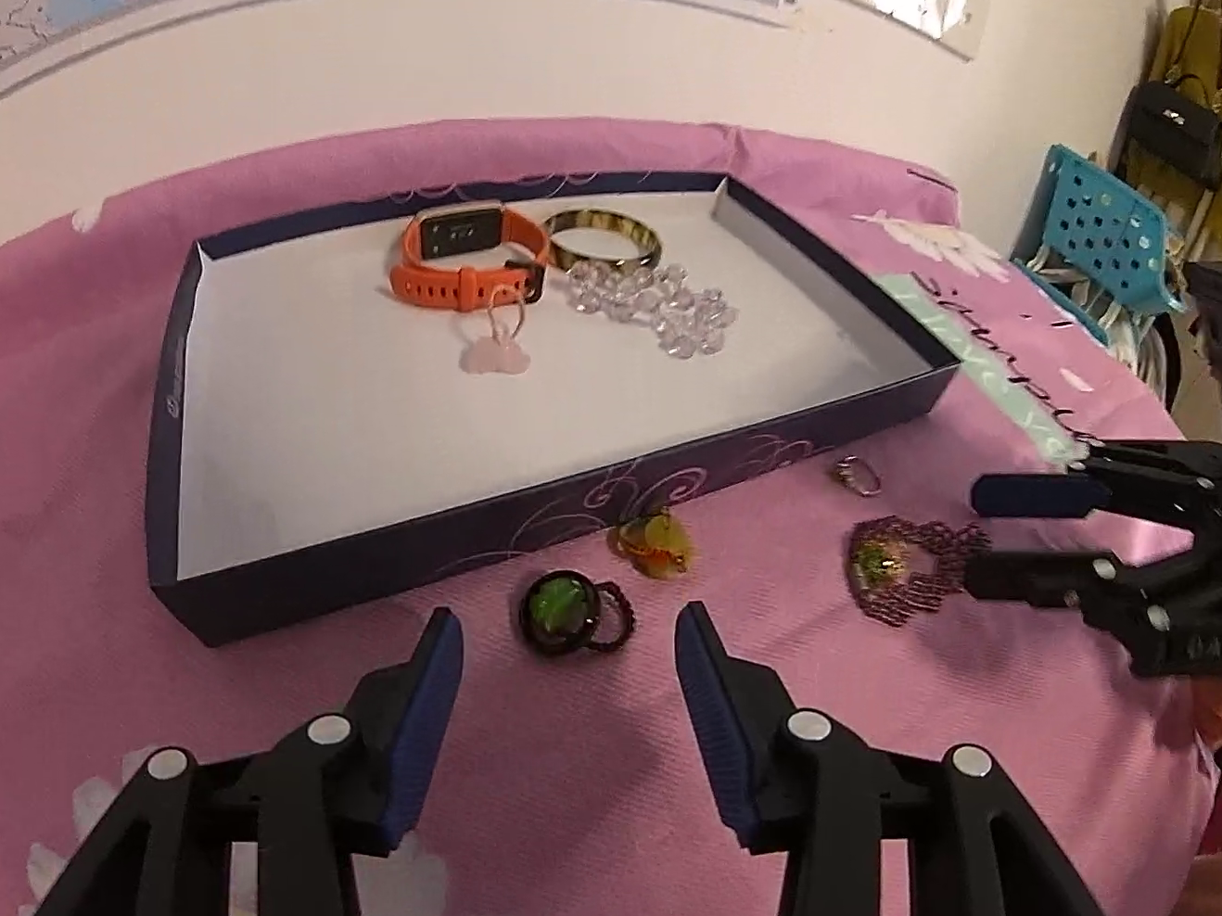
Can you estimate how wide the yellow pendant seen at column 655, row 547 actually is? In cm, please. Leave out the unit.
1.9

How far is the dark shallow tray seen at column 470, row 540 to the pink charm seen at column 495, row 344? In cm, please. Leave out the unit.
9.8

